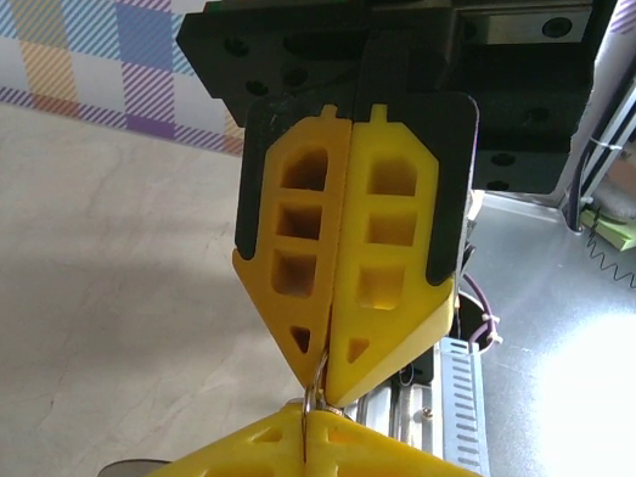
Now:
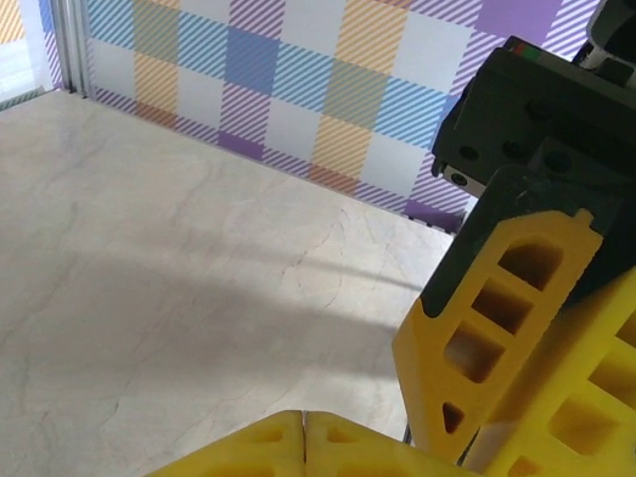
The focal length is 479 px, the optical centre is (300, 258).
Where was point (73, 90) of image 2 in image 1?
out of view
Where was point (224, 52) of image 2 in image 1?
[115, 31]
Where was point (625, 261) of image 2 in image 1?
moved
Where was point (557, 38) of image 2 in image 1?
out of view
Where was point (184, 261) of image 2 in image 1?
[104, 250]
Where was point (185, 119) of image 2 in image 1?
[88, 107]
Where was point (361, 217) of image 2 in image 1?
hidden
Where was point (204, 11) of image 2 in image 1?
out of view
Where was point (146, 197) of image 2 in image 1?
[56, 192]
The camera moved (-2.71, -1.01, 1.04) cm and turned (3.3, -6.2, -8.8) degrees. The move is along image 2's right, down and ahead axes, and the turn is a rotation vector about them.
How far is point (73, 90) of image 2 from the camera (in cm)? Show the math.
In image 1: out of view, so can't triangulate
Depth by eye ≈ 88.4 cm
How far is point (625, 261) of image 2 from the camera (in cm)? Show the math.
In image 1: it moved, so can't triangulate
Depth by eye ≈ 10.7 cm
